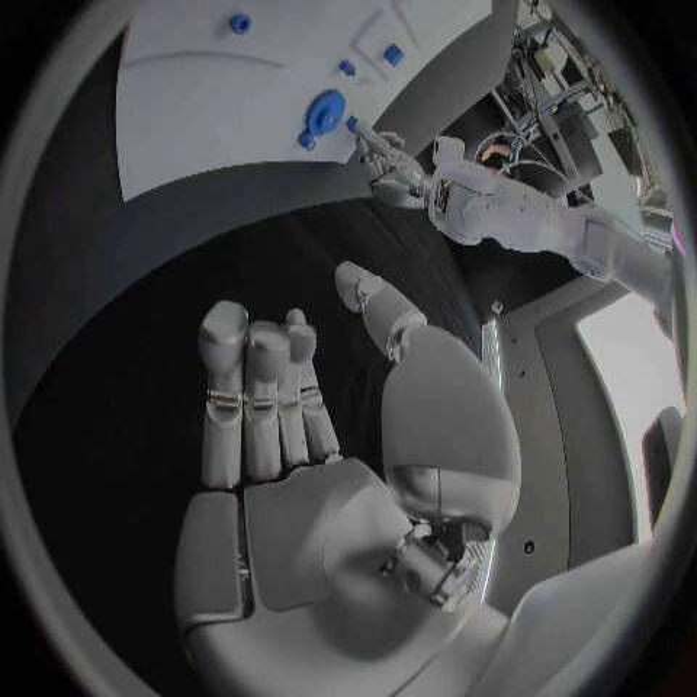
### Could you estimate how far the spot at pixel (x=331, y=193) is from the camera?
0.456 meters.

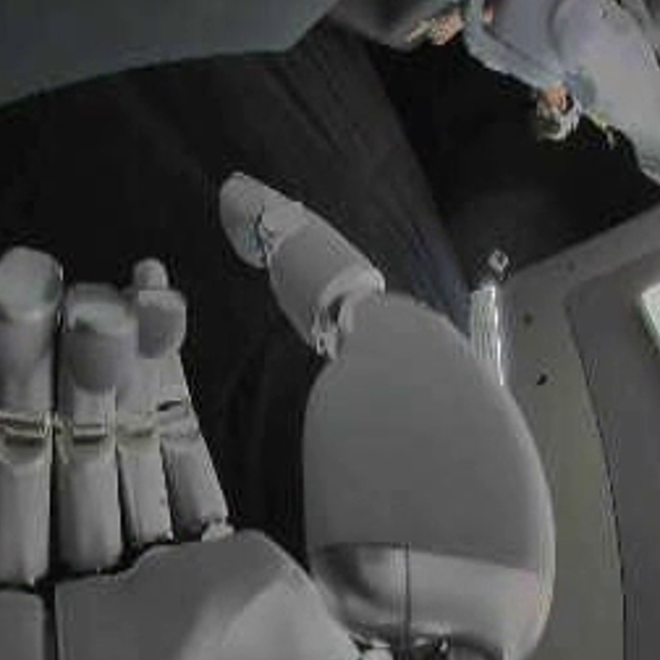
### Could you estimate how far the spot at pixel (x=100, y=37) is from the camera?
0.244 meters.

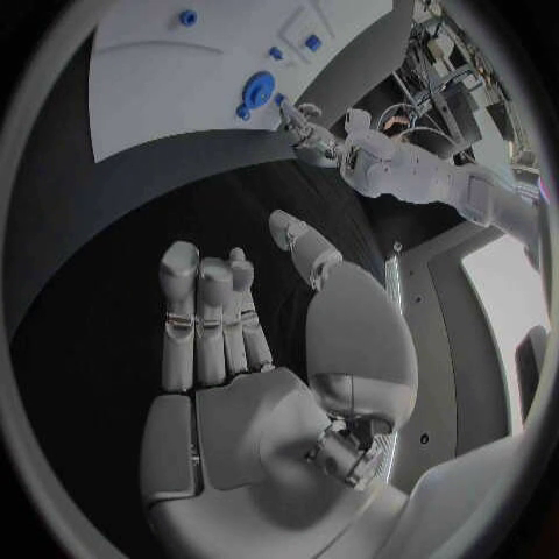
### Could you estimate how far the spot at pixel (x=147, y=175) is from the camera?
0.179 meters.

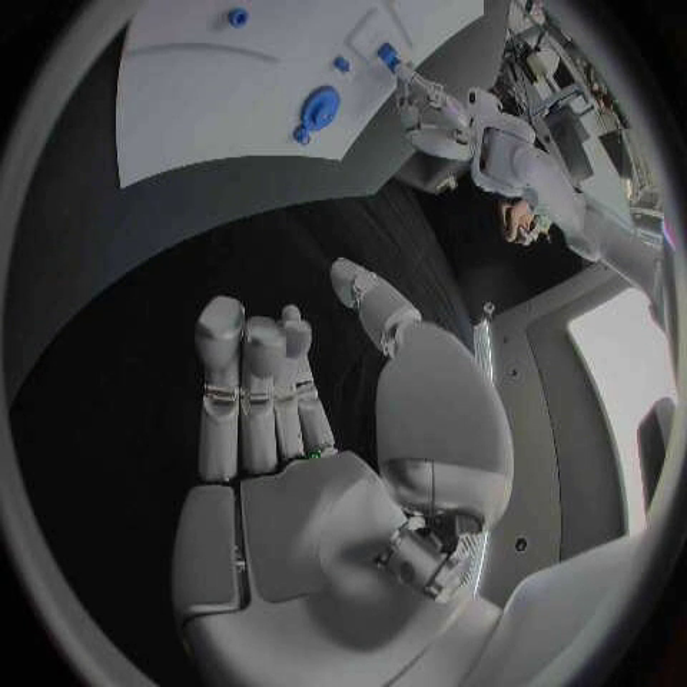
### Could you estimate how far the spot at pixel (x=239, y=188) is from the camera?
0.236 meters.

